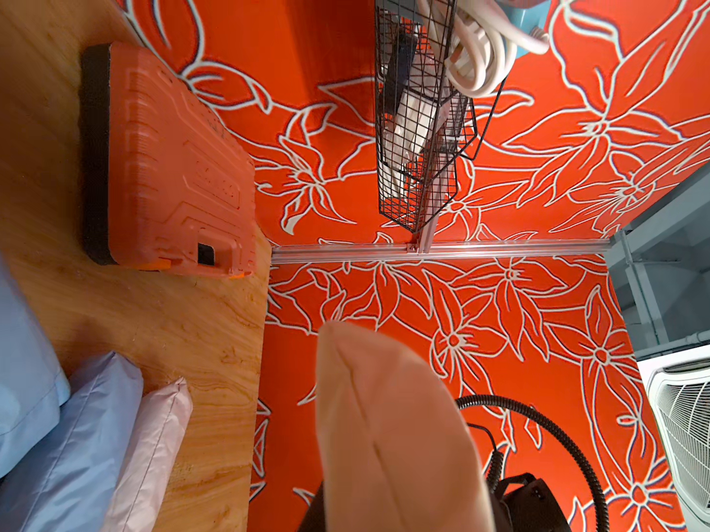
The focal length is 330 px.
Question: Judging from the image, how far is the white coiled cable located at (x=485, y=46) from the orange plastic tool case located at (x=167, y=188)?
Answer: 31.3 cm

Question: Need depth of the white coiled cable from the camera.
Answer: 23.6 cm

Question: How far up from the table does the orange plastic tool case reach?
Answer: 5.9 cm

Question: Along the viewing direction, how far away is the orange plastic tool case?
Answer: 32.2 cm

